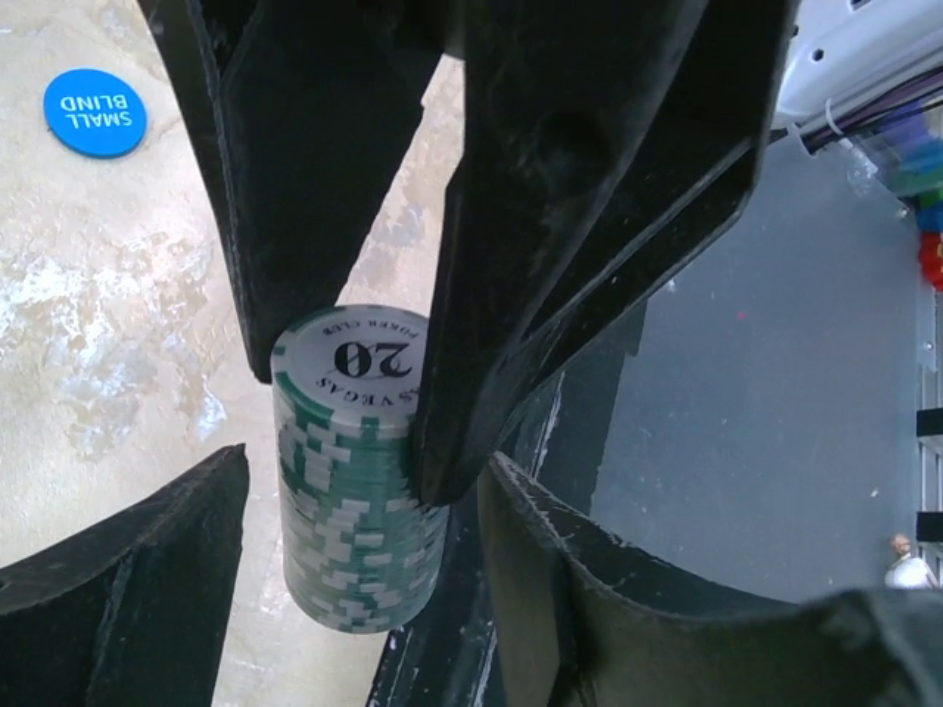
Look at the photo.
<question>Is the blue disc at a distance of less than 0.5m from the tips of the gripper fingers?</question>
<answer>yes</answer>
